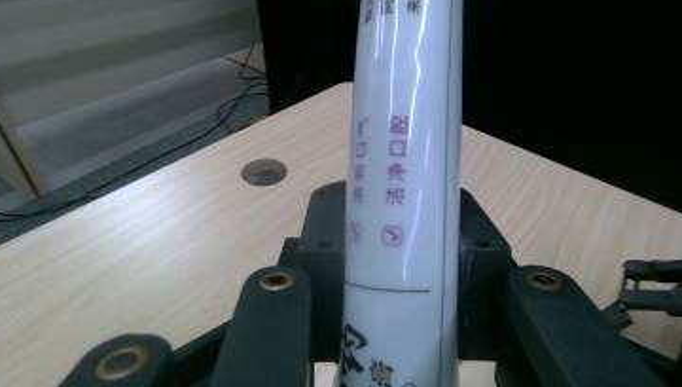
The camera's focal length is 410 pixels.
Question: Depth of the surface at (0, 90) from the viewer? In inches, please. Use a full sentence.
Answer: The surface at (0, 90) sits 45.1 in from the camera.

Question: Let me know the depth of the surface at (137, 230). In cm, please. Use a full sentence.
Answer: The distance between the lens and the surface at (137, 230) is 37.7 cm.

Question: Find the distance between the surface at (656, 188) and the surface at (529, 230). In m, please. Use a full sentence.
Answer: Measured in 3D, the distance from the surface at (656, 188) to the surface at (529, 230) is 0.486 m.

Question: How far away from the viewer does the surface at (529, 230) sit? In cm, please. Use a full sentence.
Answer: The surface at (529, 230) appears at a camera distance of 40.2 cm.

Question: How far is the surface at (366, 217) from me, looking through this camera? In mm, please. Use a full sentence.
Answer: The estimated depth of the surface at (366, 217) from the camera is 77 mm.

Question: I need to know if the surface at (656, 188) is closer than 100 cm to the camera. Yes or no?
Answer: Yes.

